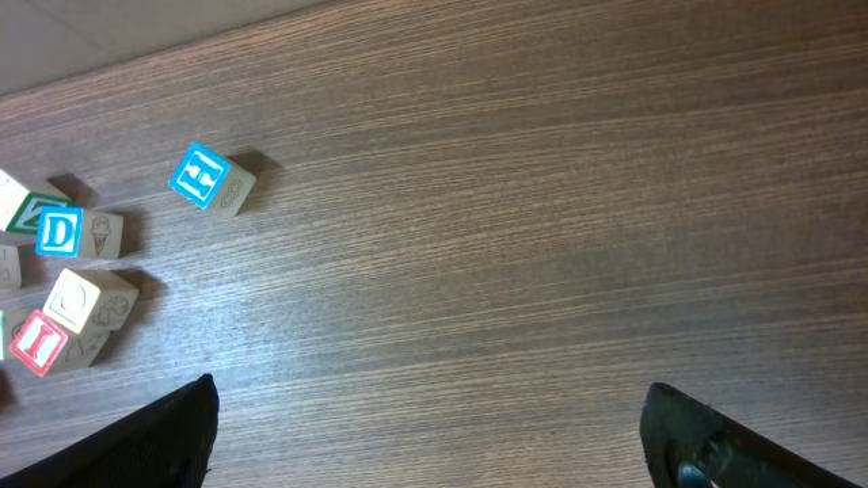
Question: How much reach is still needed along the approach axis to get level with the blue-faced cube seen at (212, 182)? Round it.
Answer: ~17 centimetres

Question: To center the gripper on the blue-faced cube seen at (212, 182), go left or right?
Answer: Left

